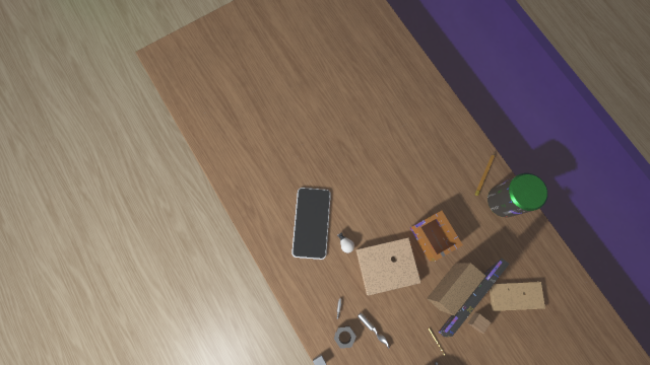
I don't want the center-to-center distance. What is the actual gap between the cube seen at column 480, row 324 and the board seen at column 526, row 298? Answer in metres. 0.025 m
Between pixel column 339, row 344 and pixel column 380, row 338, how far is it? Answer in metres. 0.083 m
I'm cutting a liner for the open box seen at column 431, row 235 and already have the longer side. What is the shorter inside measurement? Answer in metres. 0.047 m
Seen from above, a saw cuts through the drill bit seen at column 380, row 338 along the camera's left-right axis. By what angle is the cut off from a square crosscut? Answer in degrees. 45 degrees
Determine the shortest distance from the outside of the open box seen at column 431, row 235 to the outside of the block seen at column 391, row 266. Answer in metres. 0.018 m
